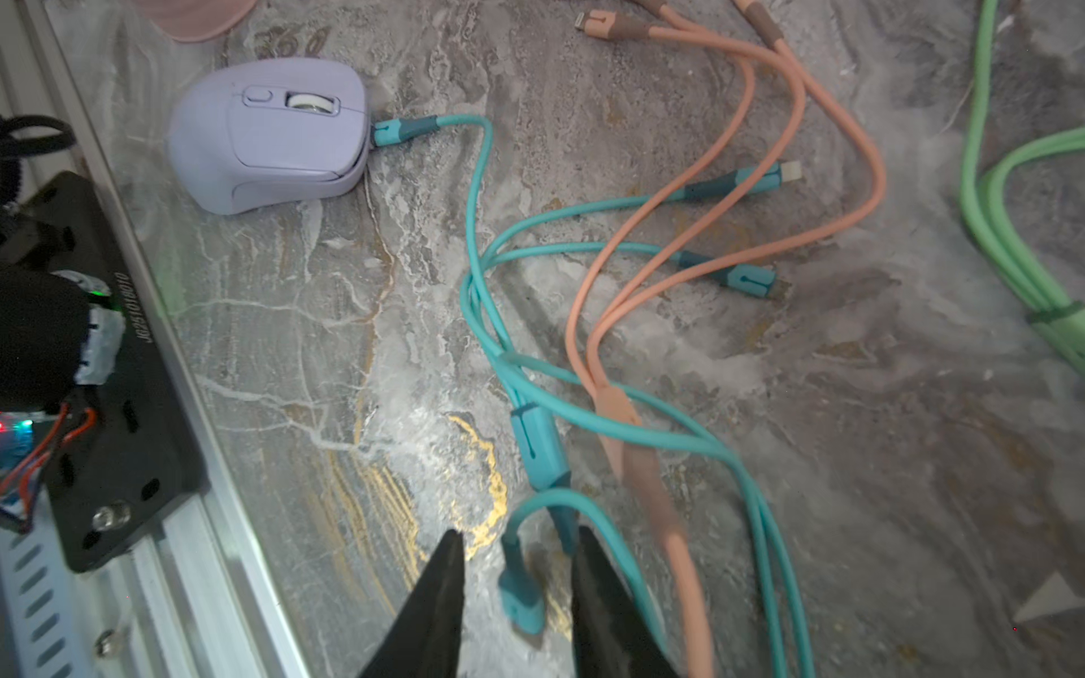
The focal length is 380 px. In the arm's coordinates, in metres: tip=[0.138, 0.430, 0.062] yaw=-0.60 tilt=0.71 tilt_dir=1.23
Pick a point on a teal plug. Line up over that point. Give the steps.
Teal plug: at (404, 129)
Spot straight below the gripper: (547, 515)
Error right in the image ≈ -0.065 m
Error up in the image ≈ 0.154 m
Image right, in the arm's axes = (cos(yaw), sin(yaw)) = (cos(-0.60), sin(-0.60)) = (0.825, -0.565)
Image up, in the arm's axes = (-sin(yaw), cos(yaw)) = (0.565, 0.825)
Move = error right × image right + error up × image up = -0.065 × (0.825, -0.565) + 0.154 × (0.565, 0.825) = (0.033, 0.164) m
Target = tip + move = (0.138, 0.430) + (0.033, 0.164) = (0.171, 0.594) m
Distance to move = √(0.033² + 0.164²) = 0.167 m
Lined up before moving (within 0.02 m)? 0.167 ≥ 0.02, so no
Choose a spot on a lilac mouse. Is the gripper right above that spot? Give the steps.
Lilac mouse: at (269, 135)
Spot straight below the gripper: (547, 515)
Error right in the image ≈ -0.122 m
Error up in the image ≈ 0.146 m
Image right, in the arm's axes = (cos(yaw), sin(yaw)) = (cos(-0.60), sin(-0.60)) = (0.825, -0.565)
Image up, in the arm's axes = (-sin(yaw), cos(yaw)) = (0.565, 0.825)
Move = error right × image right + error up × image up = -0.122 × (0.825, -0.565) + 0.146 × (0.565, 0.825) = (-0.018, 0.189) m
Target = tip + move = (0.138, 0.430) + (-0.018, 0.189) = (0.120, 0.619) m
Distance to move = √((-0.018)² + 0.189²) = 0.190 m
Lined up (within 0.02 m)? 0.190 ≥ 0.02, so no
